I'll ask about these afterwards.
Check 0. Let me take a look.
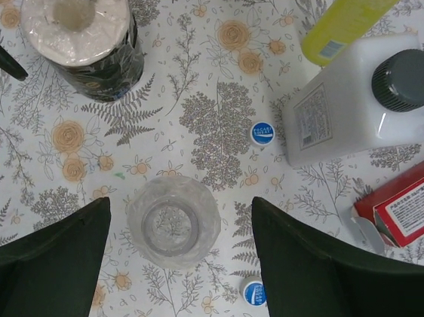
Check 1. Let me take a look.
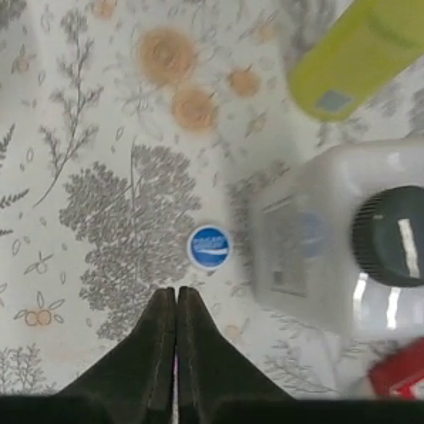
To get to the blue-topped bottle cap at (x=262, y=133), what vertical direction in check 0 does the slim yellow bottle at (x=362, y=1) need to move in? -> Down.
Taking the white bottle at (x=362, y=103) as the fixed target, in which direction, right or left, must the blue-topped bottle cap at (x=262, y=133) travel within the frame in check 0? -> Right.
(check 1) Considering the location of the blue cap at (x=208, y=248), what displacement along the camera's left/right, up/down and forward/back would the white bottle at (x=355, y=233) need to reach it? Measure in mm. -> Left: 45 millimeters, down: 10 millimeters and forward: 150 millimeters.
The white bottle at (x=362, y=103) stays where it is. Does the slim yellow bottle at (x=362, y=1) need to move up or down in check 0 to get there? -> Down.
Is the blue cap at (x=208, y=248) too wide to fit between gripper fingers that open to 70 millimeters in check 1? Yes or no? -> No.
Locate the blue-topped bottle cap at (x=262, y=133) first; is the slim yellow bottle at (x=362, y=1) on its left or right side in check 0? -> Right.
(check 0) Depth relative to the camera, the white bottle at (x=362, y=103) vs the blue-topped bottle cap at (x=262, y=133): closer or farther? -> Closer.
